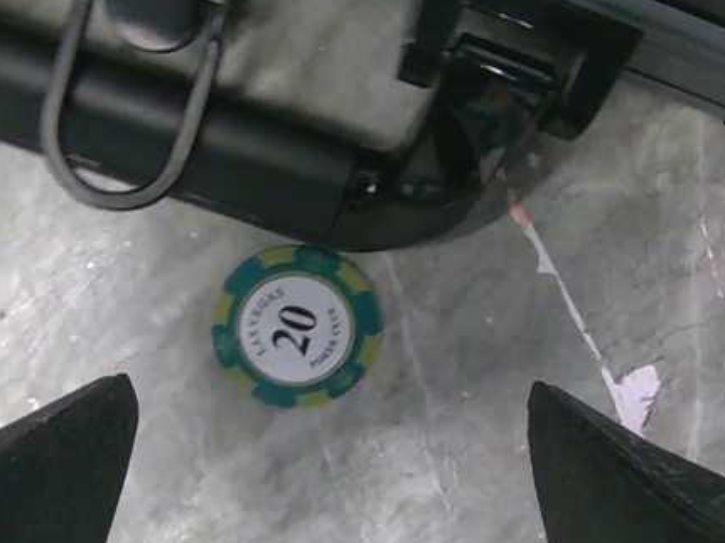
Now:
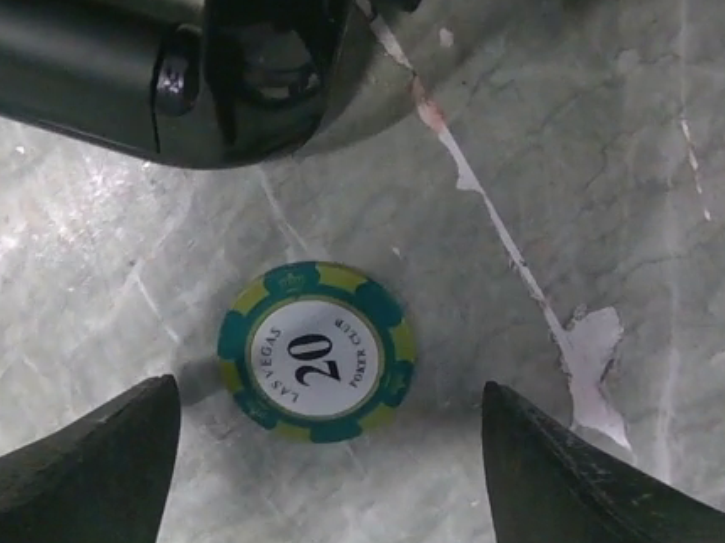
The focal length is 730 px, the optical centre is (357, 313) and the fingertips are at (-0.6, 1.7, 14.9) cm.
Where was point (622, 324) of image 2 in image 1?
[660, 379]
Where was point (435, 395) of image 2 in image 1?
[513, 439]
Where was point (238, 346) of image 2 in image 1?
[355, 400]
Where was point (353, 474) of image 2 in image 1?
[441, 513]
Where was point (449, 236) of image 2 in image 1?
[530, 309]
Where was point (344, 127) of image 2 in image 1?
[465, 223]
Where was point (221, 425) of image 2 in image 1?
[333, 471]
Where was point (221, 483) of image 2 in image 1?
[328, 523]
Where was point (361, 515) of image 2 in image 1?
out of view
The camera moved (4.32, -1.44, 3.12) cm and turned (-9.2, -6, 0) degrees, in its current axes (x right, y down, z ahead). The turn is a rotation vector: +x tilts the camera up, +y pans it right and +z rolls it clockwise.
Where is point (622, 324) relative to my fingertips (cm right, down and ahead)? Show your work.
Match in image 1: (660, 379)
Lens distortion: small
Without the rotation = (660, 379) rotated by (9.2, 6, 0) degrees = (754, 262)
Disparity in x = 754 - 622 = 132 px
Pixels from centre = 754 - 357 = 397 px
Depth = (focal length × move right - pixels from centre × move ahead) / disparity = (730 × 4.32 - 397 × 3.12) / 132 = (3153.6 - 1238.64) / 132 = 1914.96 / 132 = 14.5 cm
Right of the camera = (x - centre x) × depth / focal length = (622 - 357) × 14.5 / 730 = 5.3 cm
Down from the camera = (y - centre y) × depth / focal length = (324 - 313) × 14.5 / 730 = 0.2 cm
From the fingertips = (right, down, depth) - fingertips = (5.3, 0.2, 14.5) - (-0.6, 1.7, 14.9) = (5.9, -1.5, -0.4) cm
Between the fingers? no
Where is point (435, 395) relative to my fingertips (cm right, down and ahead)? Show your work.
Match in image 1: (513, 439)
Lens distortion: small
Without the rotation = (513, 439) rotated by (9.2, 6, 0) degrees = (592, 322)
Disparity in x = 592 - 435 = 157 px
Pixels from centre = 592 - 357 = 235 px
Depth = (focal length × move right - pixels from centre × move ahead) / disparity = (730 × 4.32 - 235 × 3.12) / 157 = (3153.6 - 733.2) / 157 = 2420.4 / 157 = 15.4 cm
Right of the camera = (x - centre x) × depth / focal length = (435 - 357) × 15.4 / 730 = 1.6 cm
Down from the camera = (y - centre y) × depth / focal length = (395 - 313) × 15.4 / 730 = 1.7 cm
From the fingertips = (right, down, depth) - fingertips = (1.6, 1.7, 15.4) - (-0.6, 1.7, 14.9) = (2.2, 0.0, 0.5) cm
Between the fingers? maybe
